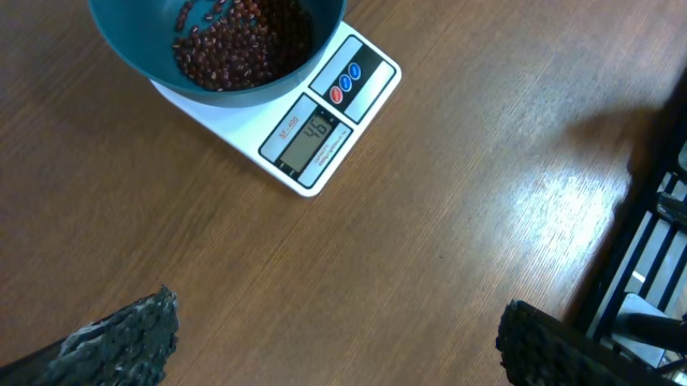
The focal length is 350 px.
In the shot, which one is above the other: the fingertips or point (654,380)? The fingertips.
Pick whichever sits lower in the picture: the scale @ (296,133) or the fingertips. The fingertips.
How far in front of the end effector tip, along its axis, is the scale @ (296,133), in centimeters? 22.3 centimeters.
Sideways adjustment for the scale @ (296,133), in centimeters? 4.1 centimeters to the left.
